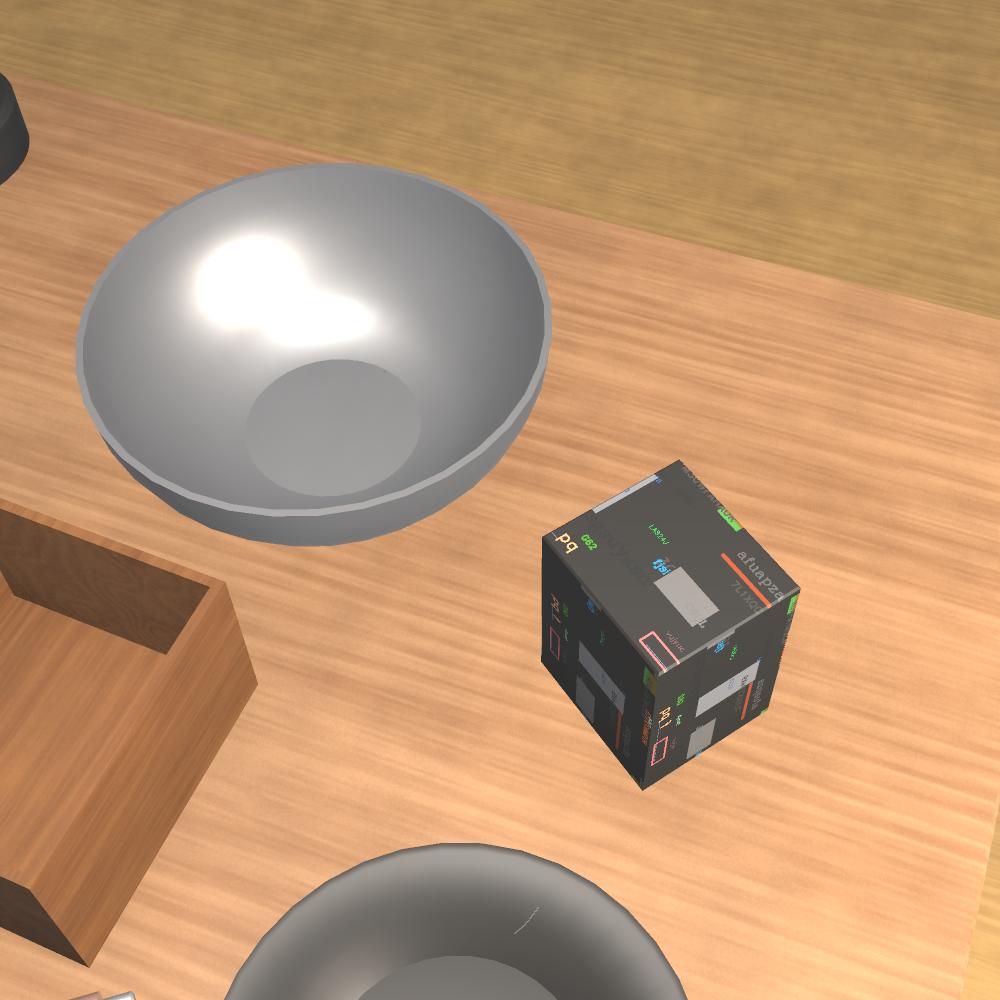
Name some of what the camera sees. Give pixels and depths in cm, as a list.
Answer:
- bowl [315,352]: 66.0 cm

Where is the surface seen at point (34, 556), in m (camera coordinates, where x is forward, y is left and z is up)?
(0.548, 0.176, -0.021)

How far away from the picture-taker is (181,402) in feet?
2.07

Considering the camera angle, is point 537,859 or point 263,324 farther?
point 263,324

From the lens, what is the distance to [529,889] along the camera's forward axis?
0.50 m

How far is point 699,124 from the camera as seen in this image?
1740mm

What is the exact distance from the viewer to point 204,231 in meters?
0.64

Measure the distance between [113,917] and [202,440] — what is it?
20.8 cm

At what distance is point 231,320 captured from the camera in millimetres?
654

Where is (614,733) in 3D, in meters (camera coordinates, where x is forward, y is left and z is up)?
(0.531, -0.042, -0.085)

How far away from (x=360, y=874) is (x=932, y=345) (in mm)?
354

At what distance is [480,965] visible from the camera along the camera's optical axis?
19.50 inches

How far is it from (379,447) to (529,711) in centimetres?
14.1

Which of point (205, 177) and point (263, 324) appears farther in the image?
point (205, 177)

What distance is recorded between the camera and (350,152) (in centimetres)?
172.3

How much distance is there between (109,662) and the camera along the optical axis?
0.57m

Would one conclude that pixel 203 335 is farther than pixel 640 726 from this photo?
Yes

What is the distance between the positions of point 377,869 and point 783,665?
0.18 m
